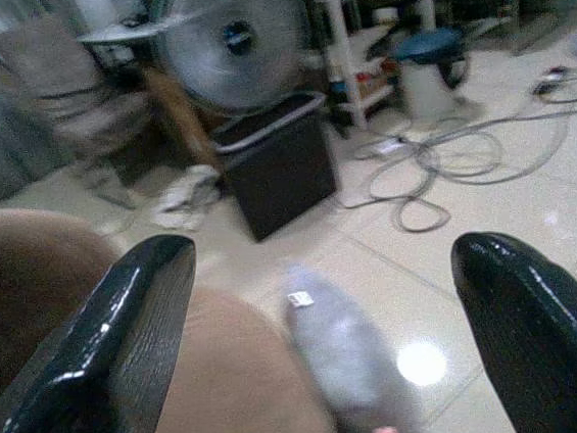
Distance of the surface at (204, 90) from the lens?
48.9 inches
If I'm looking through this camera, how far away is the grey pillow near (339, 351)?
22.2 inches
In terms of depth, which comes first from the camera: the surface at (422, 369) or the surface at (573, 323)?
The surface at (573, 323)
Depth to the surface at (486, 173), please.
52.6 inches
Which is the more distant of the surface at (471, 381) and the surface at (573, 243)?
The surface at (573, 243)
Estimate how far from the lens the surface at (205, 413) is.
20.2 inches
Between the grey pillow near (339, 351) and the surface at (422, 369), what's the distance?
16.5 inches
